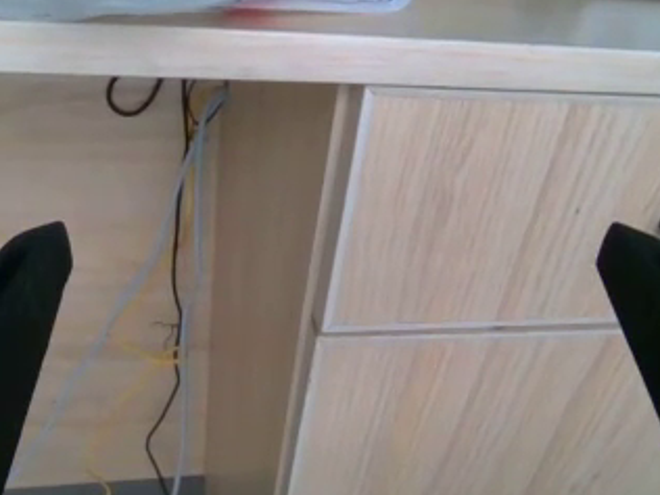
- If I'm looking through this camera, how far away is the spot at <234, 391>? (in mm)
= 626
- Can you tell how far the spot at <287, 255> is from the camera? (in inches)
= 15.3
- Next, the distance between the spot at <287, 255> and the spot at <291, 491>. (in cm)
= 15.3
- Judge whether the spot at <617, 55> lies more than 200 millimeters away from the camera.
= yes
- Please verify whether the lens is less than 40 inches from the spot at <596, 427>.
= yes
